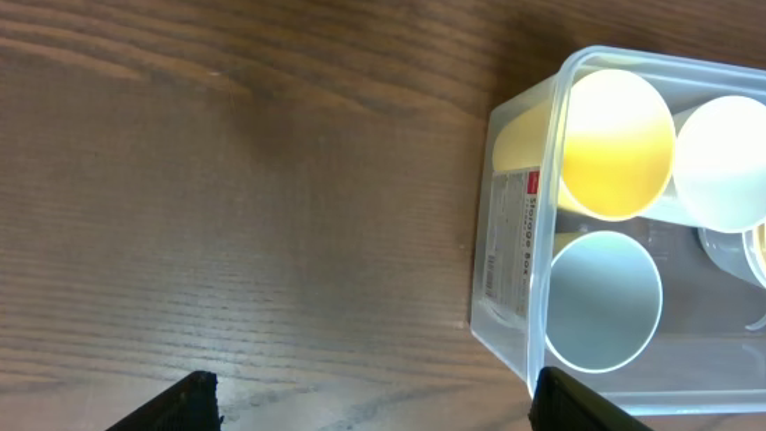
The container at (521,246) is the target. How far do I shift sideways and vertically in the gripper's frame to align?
Right by 75 mm / down by 30 mm

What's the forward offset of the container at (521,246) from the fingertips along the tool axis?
Approx. 130 mm

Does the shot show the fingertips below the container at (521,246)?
Yes

